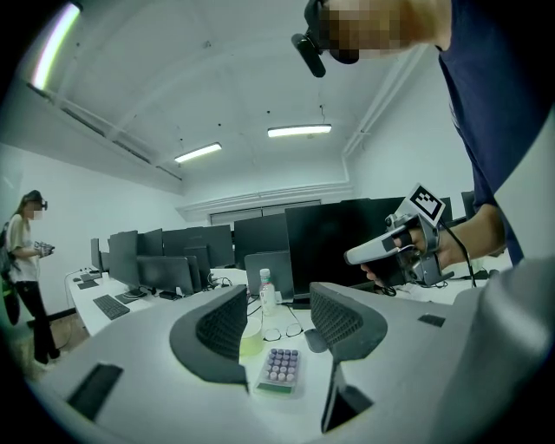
Camera distance of the point at (253, 136)?
A) 1.56 metres B) 2.82 metres
B
I'd like the distance from the camera to the point at (381, 205).
A) 0.21 metres B) 0.42 metres C) 0.11 metres D) 0.05 metres
B
What depth does the camera see the point at (392, 148) at?
A) 6.24 metres B) 3.33 metres C) 1.78 metres D) 11.71 metres
C
Give me the depth of the point at (272, 314).
A) 0.71 metres B) 0.48 metres C) 1.04 metres
B
What's the z-distance of the point at (187, 117) from the camera?
A) 3.04 metres B) 4.82 metres C) 1.91 metres
C
How far are the point at (253, 136) and the point at (272, 314) from each other?
A) 3.43 metres B) 5.96 metres
A
Let me know the depth of the point at (332, 153).
A) 3.35 metres B) 5.91 metres
A
